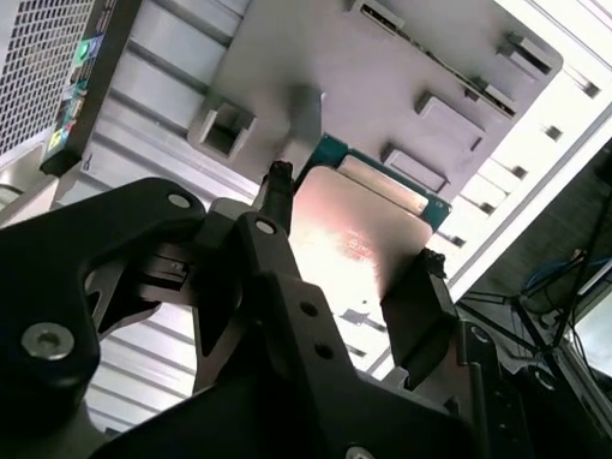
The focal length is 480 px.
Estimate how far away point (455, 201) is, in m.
0.42
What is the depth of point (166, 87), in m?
0.37
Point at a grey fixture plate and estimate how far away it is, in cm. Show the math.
Location: (303, 36)
Endpoints: (220, 68), (538, 96)
Apparent size = √((538 − 220)² + (96 − 68)²) = 319 px
Physical size ≈ 24.2 cm
Depth = focal length × physical size / apparent size = 480 × 24.2 / 319 = 36.4 cm
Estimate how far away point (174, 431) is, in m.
0.06
